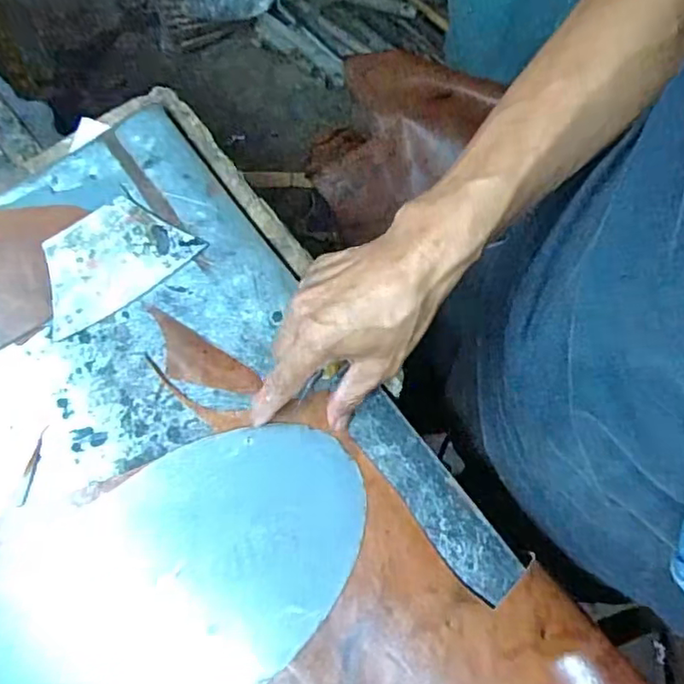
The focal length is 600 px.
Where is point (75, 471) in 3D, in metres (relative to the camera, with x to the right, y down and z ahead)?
(-0.178, 0.086, 0.403)

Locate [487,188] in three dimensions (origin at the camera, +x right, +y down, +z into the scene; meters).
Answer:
(0.081, -0.086, 0.335)

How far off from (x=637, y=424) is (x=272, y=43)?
1603 mm

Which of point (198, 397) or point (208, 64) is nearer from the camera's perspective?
point (198, 397)

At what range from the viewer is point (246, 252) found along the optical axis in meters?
0.448

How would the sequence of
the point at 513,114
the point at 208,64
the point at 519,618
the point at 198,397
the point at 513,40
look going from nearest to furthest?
the point at 513,114
the point at 519,618
the point at 198,397
the point at 513,40
the point at 208,64

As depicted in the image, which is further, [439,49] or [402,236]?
[439,49]

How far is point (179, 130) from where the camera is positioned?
1.548 ft

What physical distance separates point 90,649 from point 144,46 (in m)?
1.710

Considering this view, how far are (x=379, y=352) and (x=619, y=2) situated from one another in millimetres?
227

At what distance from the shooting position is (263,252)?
1.474ft

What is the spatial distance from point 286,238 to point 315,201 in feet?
3.508

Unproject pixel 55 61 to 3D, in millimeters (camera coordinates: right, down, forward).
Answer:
(-742, -725, 1557)

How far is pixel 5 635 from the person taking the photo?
36.7 centimetres

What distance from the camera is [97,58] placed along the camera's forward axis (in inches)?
63.46

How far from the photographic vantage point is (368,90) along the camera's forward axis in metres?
1.428

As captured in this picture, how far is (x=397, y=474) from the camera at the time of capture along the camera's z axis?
408 mm

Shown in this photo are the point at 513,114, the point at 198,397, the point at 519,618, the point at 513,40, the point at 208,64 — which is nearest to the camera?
the point at 513,114

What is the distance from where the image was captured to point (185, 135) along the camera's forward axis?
47.4cm

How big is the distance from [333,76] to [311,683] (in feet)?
5.147

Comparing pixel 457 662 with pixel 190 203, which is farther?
pixel 190 203

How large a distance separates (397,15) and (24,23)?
0.938m

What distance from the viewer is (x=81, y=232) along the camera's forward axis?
0.442 m
